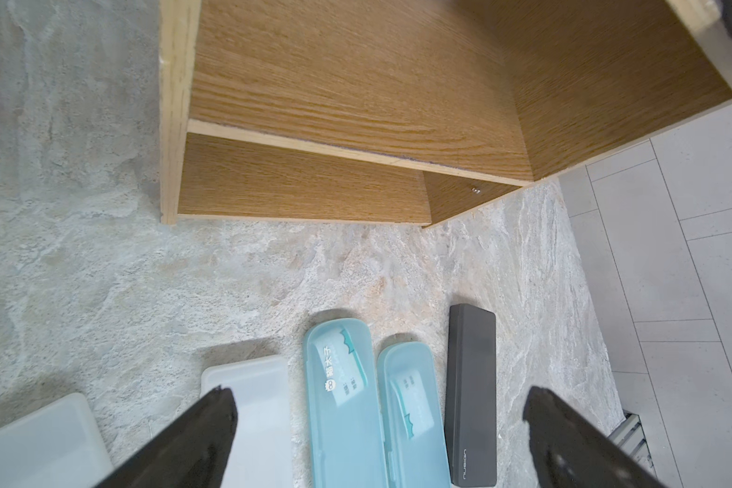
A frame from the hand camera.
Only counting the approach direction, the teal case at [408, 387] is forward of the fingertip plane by 17.2cm.
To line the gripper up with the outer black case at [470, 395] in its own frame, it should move 10.9cm right and 26.8cm down.
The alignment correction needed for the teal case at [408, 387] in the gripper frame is 2.9cm right and 22.8cm down.
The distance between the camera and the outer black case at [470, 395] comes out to 38.7cm.
